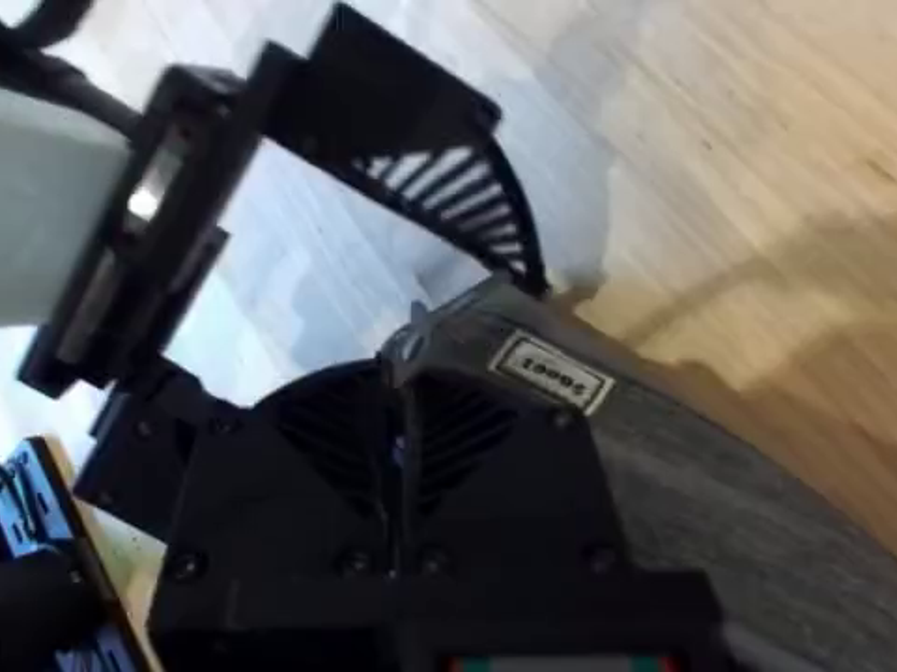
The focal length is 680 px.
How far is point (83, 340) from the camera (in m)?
0.19
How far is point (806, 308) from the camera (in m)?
0.22
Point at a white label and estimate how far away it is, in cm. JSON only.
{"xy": [550, 370], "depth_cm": 21.9}
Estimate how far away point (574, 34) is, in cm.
26.0
